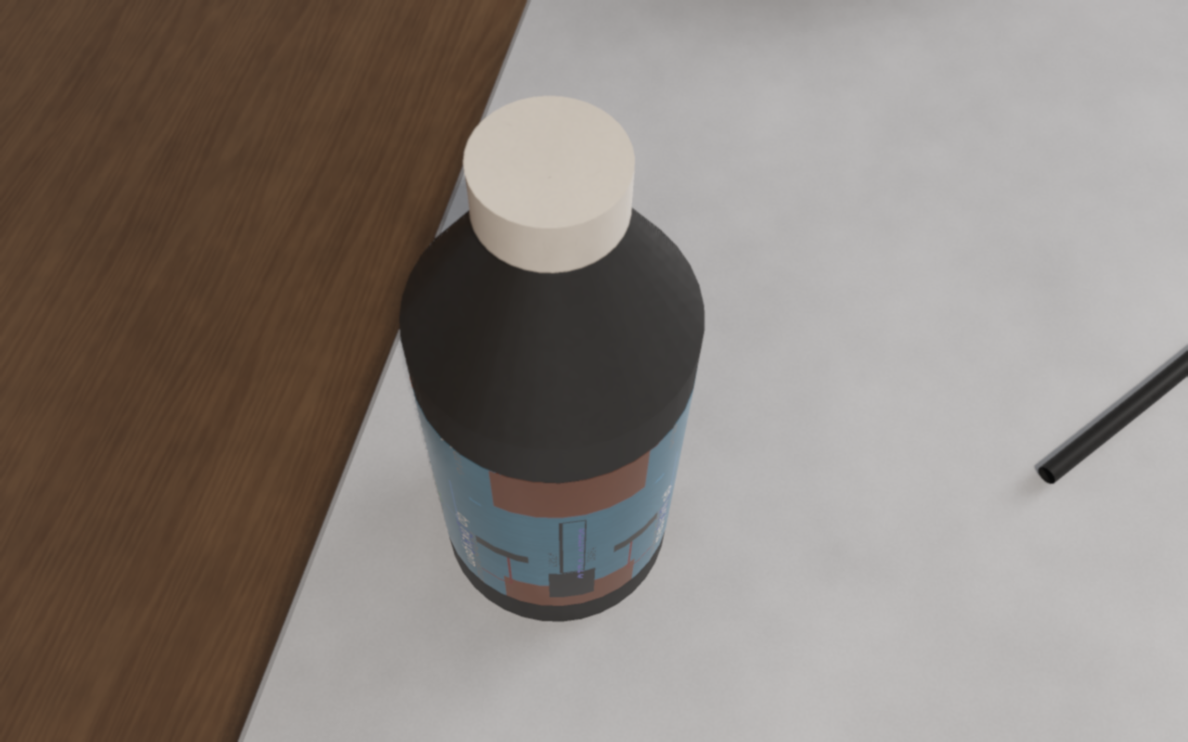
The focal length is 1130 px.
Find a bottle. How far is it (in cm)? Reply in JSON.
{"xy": [553, 364], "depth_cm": 21.4}
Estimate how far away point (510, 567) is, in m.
0.288
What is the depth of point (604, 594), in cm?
31.0
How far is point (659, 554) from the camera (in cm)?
33.2
